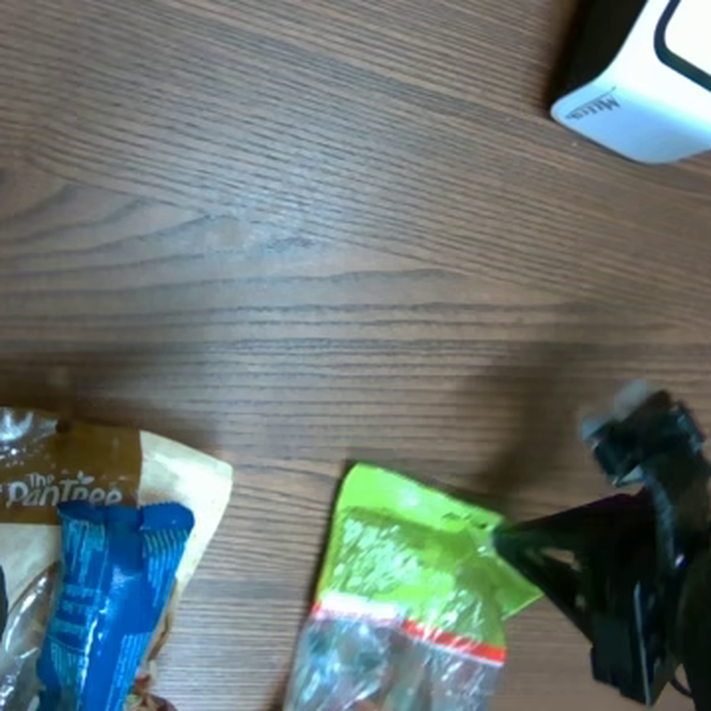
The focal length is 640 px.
Q: Which side of the green packet seen at column 415, row 571 needs a block so the blue packet seen at column 121, row 542 can't slide sideways into it, left or right, from the camera's view?
A: left
Q: If the blue packet seen at column 121, row 542 and the green packet seen at column 415, row 571 swapped places, on which side of the blue packet seen at column 121, row 542 would the green packet seen at column 415, row 571 then be in the image, right or left?
A: left
